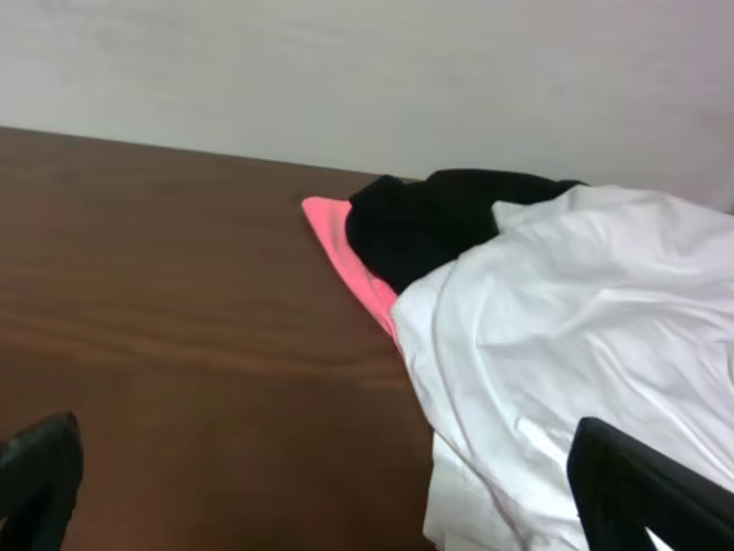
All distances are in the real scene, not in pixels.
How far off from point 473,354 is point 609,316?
14.7 cm

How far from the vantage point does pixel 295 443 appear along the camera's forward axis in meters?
0.285

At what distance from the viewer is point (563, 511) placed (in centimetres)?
24.2

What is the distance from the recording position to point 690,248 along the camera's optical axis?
485 millimetres

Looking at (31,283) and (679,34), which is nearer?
(31,283)

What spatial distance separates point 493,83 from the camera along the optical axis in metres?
0.544

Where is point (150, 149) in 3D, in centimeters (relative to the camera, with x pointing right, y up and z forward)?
(-25.2, 14.7, 55.6)

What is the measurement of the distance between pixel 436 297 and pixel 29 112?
50.1 cm

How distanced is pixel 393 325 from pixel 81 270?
0.243 m

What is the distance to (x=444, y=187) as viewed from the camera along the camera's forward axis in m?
0.506

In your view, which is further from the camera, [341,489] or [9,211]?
[9,211]

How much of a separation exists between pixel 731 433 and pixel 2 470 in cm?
40.5

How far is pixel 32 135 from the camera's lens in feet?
1.737

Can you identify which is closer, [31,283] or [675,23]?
[31,283]

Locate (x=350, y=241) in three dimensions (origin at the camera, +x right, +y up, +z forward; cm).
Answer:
(-1.5, 3.0, 43.3)

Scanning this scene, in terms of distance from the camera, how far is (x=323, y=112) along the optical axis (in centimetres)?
54.7

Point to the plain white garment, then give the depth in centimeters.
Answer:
(604, 337), 39.0 centimeters

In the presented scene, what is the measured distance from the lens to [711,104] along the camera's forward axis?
23.17 inches
